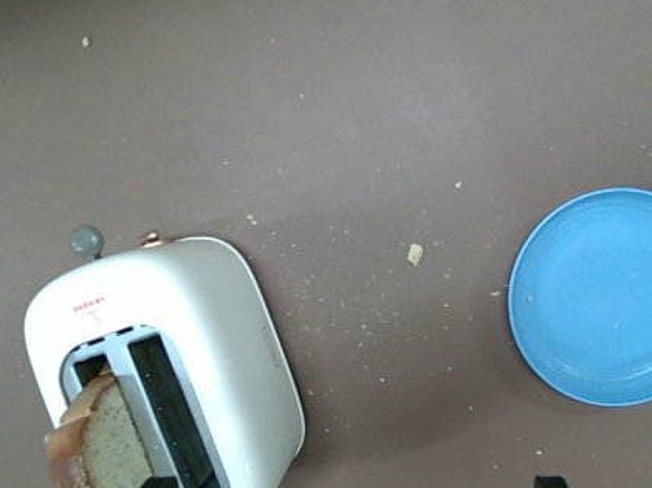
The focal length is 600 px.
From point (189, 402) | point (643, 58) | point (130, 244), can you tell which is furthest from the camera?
point (130, 244)

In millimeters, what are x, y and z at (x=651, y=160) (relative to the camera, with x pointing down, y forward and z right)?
(-77, 521, 298)

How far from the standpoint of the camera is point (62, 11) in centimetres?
58.6

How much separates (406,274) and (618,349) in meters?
0.211

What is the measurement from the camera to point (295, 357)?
0.576 meters

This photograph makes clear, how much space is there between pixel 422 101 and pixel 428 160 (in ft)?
0.176

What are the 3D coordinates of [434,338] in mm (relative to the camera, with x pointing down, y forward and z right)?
(89, 557, 103)

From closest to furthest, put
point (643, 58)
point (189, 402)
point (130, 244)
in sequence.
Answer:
1. point (189, 402)
2. point (643, 58)
3. point (130, 244)

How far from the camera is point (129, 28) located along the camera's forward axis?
0.579m

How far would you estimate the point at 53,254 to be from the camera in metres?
0.603

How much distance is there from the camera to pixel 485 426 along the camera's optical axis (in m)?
0.556

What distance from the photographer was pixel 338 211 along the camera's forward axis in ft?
1.845

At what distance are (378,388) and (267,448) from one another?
0.153 m

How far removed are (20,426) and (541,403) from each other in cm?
50.8

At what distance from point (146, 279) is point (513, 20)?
383 millimetres

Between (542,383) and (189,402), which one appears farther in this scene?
(542,383)

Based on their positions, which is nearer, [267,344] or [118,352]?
[118,352]

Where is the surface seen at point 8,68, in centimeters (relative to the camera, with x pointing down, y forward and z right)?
(-16.2, 59.7, -29.2)

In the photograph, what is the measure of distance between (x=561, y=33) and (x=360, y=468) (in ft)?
1.473

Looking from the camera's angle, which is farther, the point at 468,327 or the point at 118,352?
the point at 468,327

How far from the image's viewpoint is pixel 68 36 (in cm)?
58.7

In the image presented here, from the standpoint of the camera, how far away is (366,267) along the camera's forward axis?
1.844ft

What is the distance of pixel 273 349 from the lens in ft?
1.775
